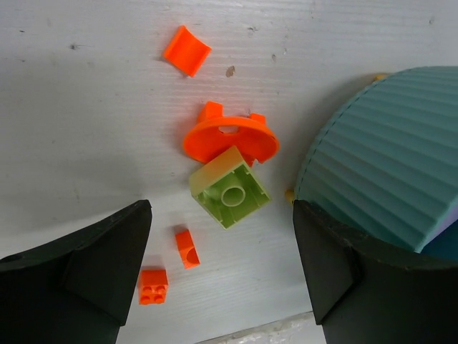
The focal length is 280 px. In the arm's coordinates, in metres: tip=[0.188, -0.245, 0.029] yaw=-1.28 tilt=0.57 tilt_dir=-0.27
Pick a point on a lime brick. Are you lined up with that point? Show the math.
Lime brick: at (230, 188)
Where the gripper would land: (219, 205)
Gap right in the picture ~ 0.005 m
Gap up in the picture ~ 0.011 m
Picture right, in the arm's axes = (cos(yaw), sin(yaw)) = (cos(-1.28), sin(-1.28)) = (0.287, -0.958)
Picture up, in the arm's axes = (-sin(yaw), cos(yaw)) = (0.958, 0.287)
Move = gap right * picture right + gap up * picture up = 0.005 * (0.287, -0.958) + 0.011 * (0.958, 0.287) = (0.012, -0.002) m
New position = tip + move = (0.188, -0.245) + (0.012, -0.002) = (0.200, -0.247) m
Length of the move = sqrt(0.012**2 + (-0.002)**2) = 0.012 m
Lined up (within 0.02 m)? 0.012 < 0.02, so yes
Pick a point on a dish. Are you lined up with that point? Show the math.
Dish: at (386, 150)
Where the gripper would land: (219, 205)
Gap right in the picture ~ 0.064 m
Gap up in the picture ~ 0.036 m
Picture right, in the arm's axes = (cos(yaw), sin(yaw)) = (cos(-1.28), sin(-1.28)) = (0.287, -0.958)
Picture up, in the arm's axes = (-sin(yaw), cos(yaw)) = (0.958, 0.287)
Move = gap right * picture right + gap up * picture up = 0.064 * (0.287, -0.958) + 0.036 * (0.958, 0.287) = (0.053, -0.051) m
New position = tip + move = (0.188, -0.245) + (0.053, -0.051) = (0.241, -0.296) m
Length of the move = sqrt(0.053**2 + (-0.051)**2) = 0.074 m
Lined up (within 0.02 m)? 0.074 >= 0.02, so no
